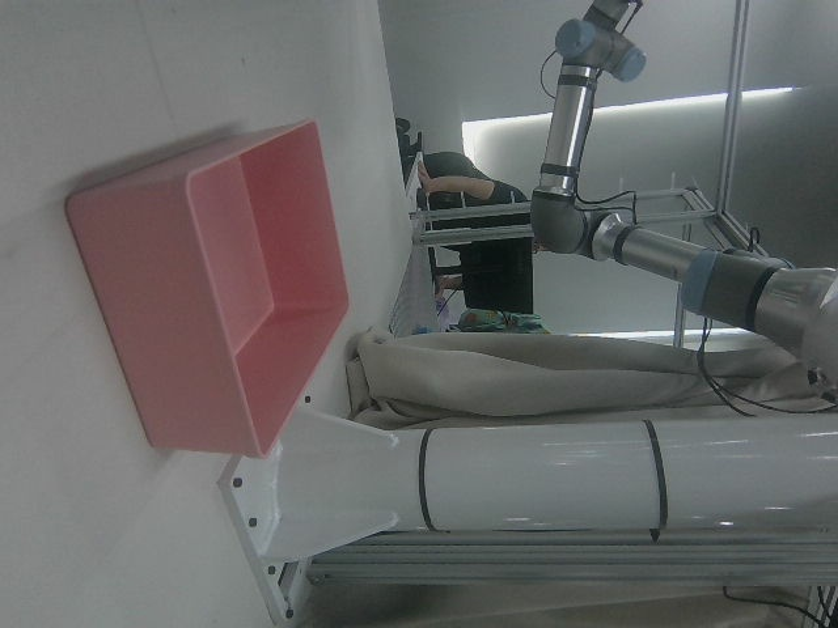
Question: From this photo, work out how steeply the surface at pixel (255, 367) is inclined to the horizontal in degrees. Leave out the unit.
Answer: 89

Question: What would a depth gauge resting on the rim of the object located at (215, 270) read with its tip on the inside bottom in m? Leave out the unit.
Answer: 0.099

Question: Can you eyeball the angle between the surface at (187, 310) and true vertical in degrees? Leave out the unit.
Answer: 4

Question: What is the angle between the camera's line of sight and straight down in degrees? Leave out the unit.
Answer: 81

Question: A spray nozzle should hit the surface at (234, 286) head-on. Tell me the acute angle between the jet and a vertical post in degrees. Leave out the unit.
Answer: 0

